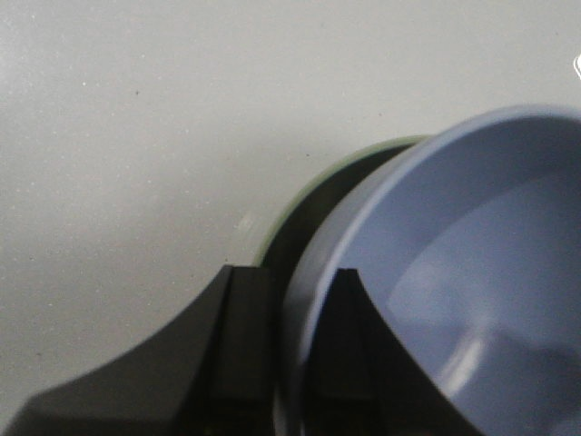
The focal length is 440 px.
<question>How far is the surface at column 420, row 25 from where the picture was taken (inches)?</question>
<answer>8.6 inches</answer>
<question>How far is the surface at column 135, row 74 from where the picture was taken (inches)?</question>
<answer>7.6 inches</answer>
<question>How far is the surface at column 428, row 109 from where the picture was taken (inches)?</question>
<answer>8.5 inches</answer>
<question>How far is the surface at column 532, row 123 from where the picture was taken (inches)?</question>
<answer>4.9 inches</answer>
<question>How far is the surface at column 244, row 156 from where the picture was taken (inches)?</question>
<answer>7.8 inches</answer>
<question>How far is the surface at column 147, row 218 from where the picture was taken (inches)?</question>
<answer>7.5 inches</answer>
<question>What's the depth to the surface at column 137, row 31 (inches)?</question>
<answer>7.6 inches</answer>
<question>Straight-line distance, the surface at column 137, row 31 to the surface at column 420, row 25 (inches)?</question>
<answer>5.2 inches</answer>
